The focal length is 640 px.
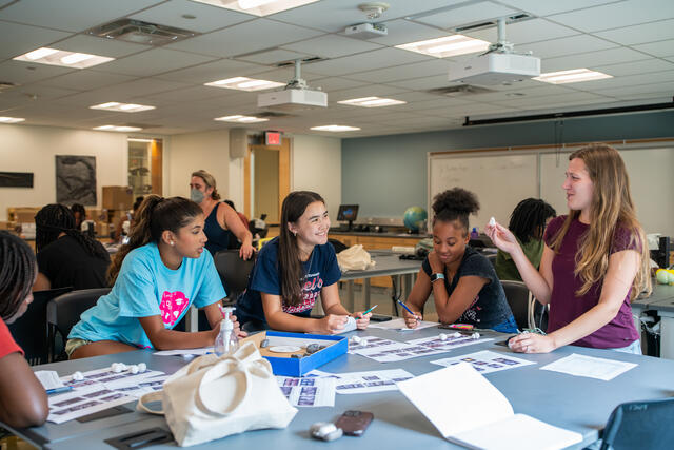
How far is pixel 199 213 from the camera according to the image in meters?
2.65

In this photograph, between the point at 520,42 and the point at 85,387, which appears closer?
the point at 85,387

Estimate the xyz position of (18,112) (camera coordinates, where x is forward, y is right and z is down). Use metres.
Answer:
(8.25, -4.10, -1.45)

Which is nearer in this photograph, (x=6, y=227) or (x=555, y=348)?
(x=555, y=348)

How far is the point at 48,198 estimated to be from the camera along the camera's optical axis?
32.1 ft

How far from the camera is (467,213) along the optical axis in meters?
3.05

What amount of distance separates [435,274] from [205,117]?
6481 mm

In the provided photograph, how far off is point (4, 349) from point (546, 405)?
135 centimetres

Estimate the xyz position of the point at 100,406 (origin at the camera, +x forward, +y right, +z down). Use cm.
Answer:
(164, -61, 46)

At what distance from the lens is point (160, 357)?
215 centimetres

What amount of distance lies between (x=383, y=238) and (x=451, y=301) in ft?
23.4

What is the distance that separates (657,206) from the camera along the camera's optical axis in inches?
312

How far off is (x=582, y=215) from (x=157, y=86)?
5101 millimetres

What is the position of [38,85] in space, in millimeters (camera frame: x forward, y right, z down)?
(6414, -2989, -1392)

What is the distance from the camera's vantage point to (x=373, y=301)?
28.4ft

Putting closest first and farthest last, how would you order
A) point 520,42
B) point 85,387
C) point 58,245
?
point 85,387 → point 58,245 → point 520,42

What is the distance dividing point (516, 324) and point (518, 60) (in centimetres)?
197

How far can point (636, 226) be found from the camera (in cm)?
227

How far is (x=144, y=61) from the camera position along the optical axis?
211 inches

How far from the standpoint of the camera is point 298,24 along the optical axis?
426cm

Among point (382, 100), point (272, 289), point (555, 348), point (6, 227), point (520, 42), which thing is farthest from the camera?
point (6, 227)

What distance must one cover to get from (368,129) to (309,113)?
1.97 metres
